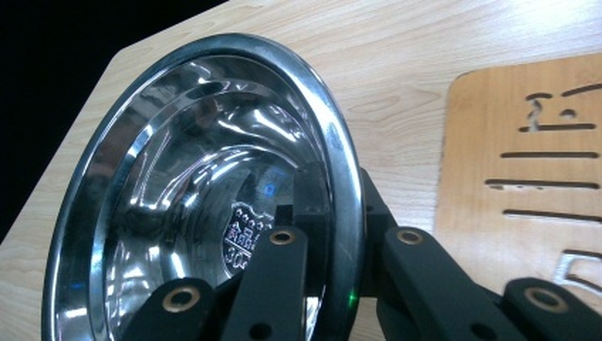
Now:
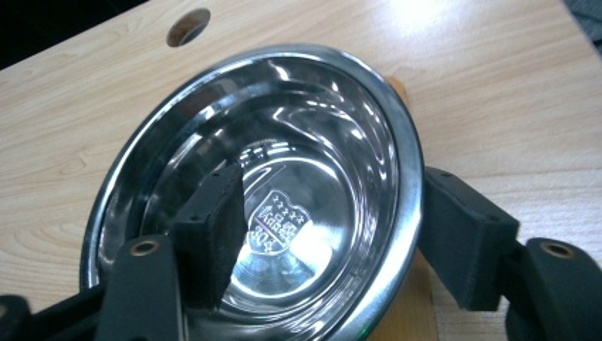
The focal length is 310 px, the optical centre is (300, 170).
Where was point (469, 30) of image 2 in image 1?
out of view
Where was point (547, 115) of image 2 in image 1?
out of view
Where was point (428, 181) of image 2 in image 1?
on the gripper
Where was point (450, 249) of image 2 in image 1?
on the gripper
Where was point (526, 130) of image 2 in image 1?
out of view
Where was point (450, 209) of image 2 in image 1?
on the gripper
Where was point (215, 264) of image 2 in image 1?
on the gripper
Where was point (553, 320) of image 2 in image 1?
on the gripper
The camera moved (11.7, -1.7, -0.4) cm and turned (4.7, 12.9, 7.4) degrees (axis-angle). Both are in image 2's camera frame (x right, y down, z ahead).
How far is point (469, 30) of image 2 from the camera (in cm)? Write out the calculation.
Match in image 1: out of view, so can't triangulate
Depth ≈ 16.6 cm
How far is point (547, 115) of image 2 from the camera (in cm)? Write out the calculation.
Match in image 1: out of view, so can't triangulate
Depth ≈ 13.1 cm
